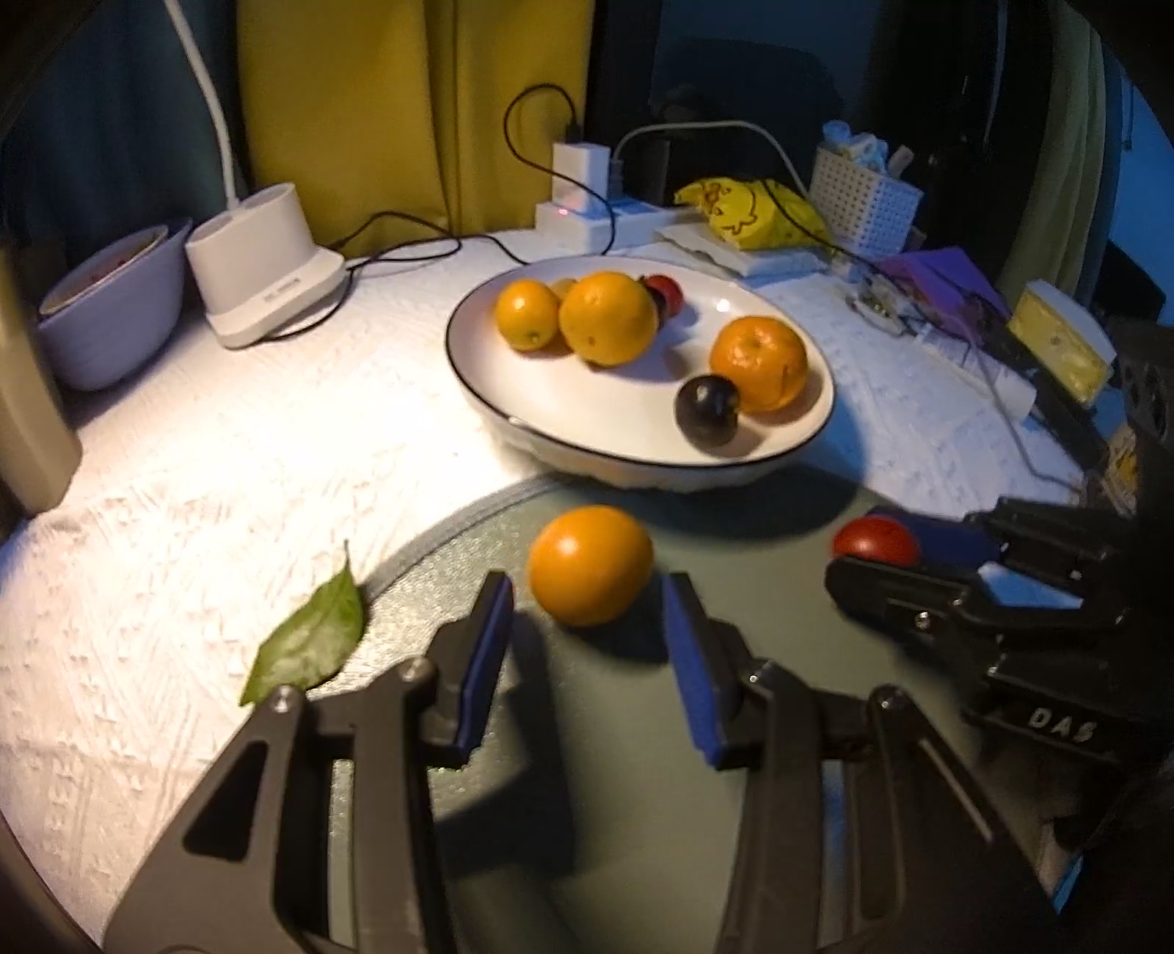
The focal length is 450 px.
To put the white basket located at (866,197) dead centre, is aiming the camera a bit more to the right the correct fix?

Yes.

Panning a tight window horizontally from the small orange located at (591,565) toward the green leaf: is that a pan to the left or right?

Left.

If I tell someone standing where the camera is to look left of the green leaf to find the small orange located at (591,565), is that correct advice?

No.

